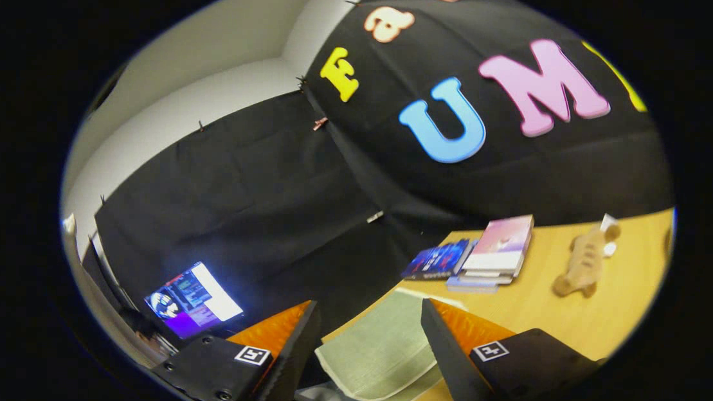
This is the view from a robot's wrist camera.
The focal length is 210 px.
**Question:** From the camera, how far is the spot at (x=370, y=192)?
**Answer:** 1.227 meters

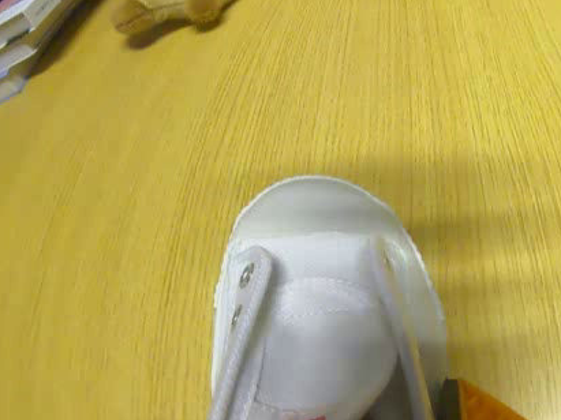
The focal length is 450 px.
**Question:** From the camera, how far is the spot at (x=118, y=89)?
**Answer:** 0.381 meters

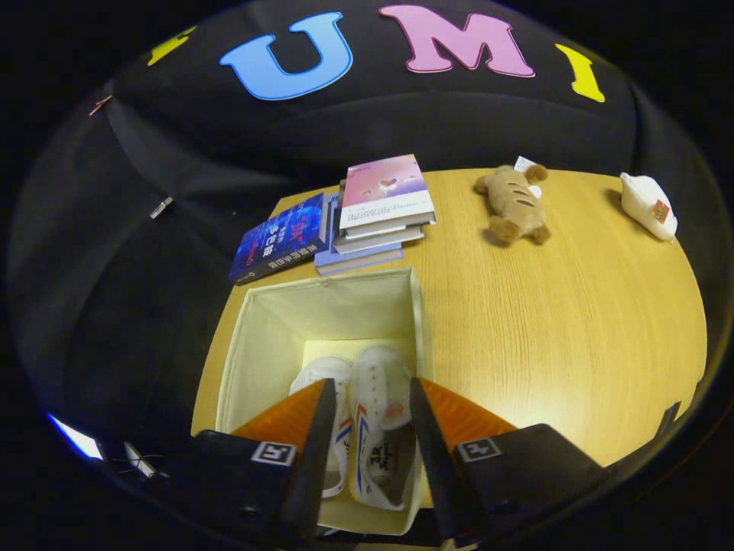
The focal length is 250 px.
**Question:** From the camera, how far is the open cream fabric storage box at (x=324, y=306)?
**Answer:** 0.277 meters

